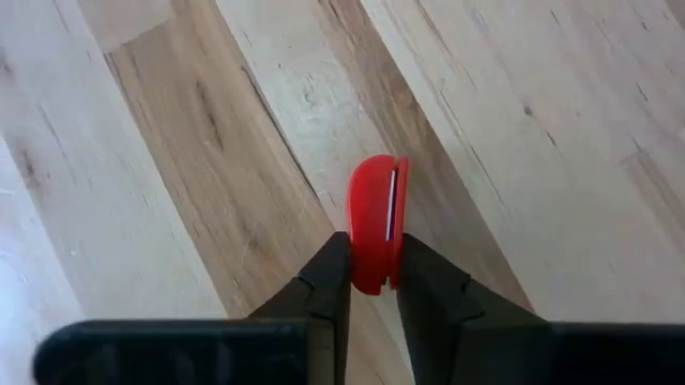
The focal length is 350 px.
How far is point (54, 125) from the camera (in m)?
0.119
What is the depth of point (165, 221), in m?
0.115
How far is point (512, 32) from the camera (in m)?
0.117
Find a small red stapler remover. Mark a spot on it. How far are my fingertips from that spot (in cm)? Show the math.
Where the fingertips would meet: at (377, 256), depth ≈ 11.0 cm
Small red stapler remover: at (375, 219), depth ≈ 9.6 cm
Ahead = object depth - fingertip depth = 9.6 - 11.0 = -1.4 cm
Right of the fingertips ≈ -0.2 cm
Down from the fingertips ≈ -1.2 cm
Distance = sqrt(ahead^2 + right^2 + down^2) = sqrt((-1.4)^2 + (-0.2)^2 + (-1.2)^2) = 1.9 cm
